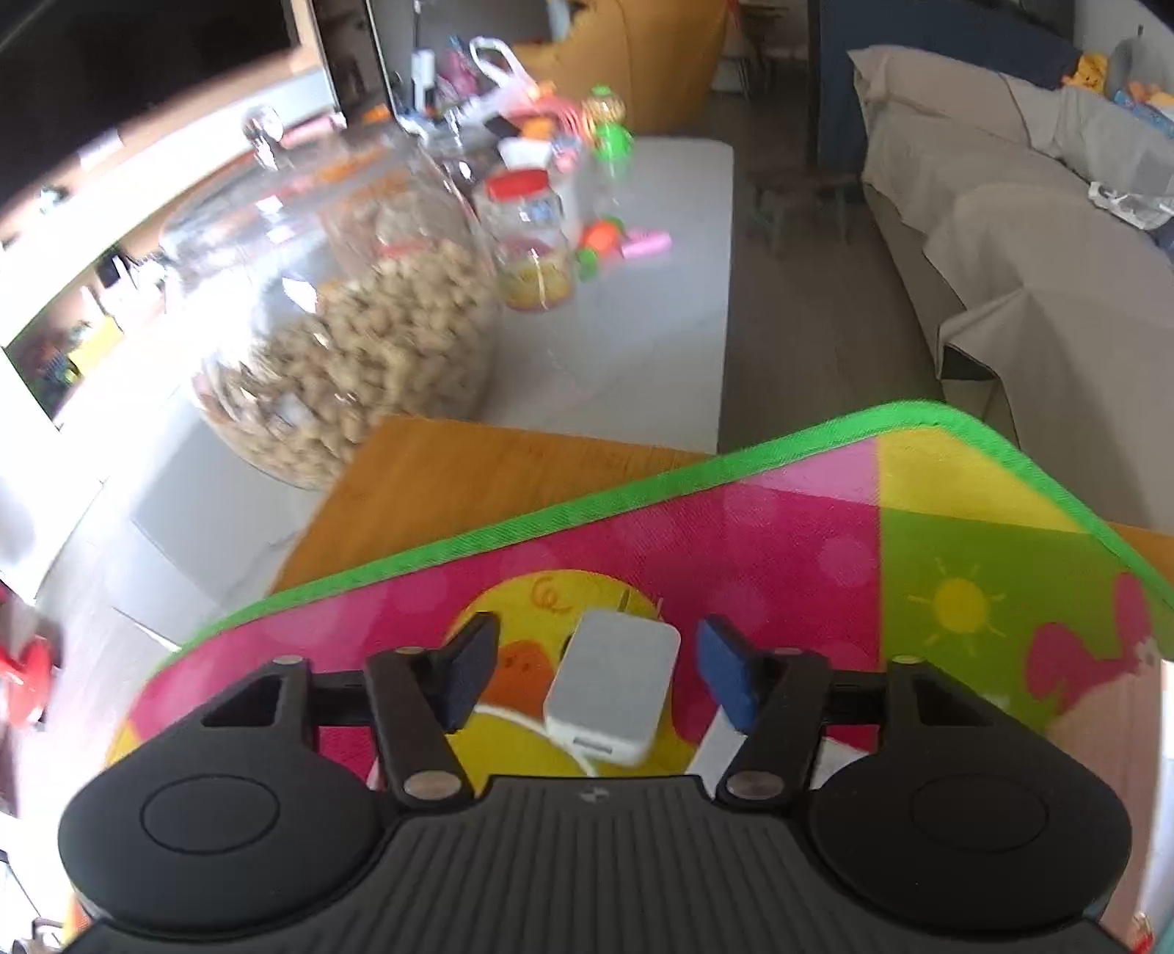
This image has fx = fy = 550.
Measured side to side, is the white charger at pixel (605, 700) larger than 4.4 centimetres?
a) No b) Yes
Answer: a)
